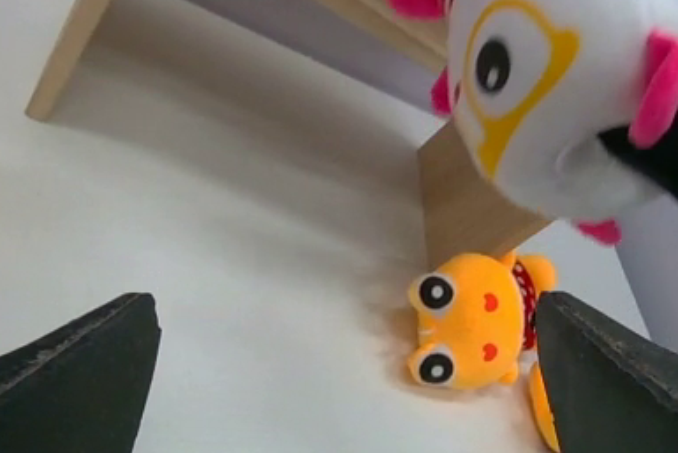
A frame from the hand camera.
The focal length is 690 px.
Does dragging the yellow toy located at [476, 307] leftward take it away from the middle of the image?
No.
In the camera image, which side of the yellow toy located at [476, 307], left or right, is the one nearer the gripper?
Left.
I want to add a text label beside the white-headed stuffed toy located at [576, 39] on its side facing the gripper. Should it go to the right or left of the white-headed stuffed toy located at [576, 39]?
Left.
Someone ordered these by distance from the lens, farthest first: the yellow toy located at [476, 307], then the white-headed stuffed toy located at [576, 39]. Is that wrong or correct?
Correct.
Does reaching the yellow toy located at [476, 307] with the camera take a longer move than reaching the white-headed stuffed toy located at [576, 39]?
Yes.
